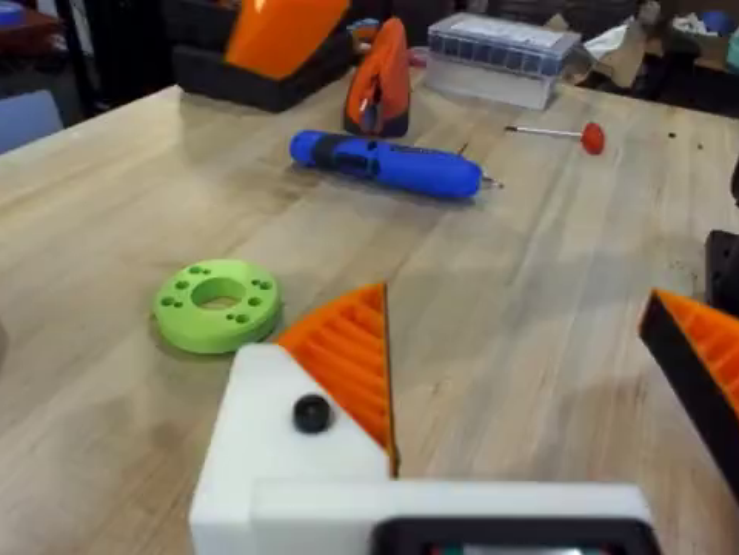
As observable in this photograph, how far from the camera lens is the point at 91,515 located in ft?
0.960

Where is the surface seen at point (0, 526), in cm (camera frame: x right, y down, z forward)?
(-18.5, 12.5, 28.5)

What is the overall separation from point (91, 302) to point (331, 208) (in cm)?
22.9

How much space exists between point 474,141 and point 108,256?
448 millimetres

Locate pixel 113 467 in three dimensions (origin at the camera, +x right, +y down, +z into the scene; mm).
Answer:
(-143, 106, 315)

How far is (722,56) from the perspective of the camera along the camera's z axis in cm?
159.8

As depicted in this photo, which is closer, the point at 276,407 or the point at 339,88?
the point at 276,407

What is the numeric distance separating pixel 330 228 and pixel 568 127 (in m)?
0.418

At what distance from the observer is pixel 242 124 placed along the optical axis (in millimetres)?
701

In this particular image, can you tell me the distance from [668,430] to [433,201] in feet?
1.021

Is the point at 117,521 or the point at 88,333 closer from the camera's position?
the point at 117,521

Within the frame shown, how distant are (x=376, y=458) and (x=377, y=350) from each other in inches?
1.71

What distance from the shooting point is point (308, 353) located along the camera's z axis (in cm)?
15.9

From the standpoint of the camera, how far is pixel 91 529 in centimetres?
28.7

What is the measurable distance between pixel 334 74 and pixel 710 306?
0.596 meters

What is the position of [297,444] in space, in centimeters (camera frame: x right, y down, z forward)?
(-1.6, 3.7, 12.4)

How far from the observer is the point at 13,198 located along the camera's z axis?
53.4 cm

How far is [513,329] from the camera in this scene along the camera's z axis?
0.424 metres

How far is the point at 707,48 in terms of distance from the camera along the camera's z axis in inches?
63.69

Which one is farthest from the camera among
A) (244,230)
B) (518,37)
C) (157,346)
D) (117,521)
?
(518,37)

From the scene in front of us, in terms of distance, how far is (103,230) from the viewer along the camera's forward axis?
0.500m

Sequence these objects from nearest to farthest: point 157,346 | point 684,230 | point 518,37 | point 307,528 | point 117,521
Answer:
point 307,528 → point 117,521 → point 157,346 → point 684,230 → point 518,37

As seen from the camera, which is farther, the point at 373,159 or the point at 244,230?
the point at 373,159
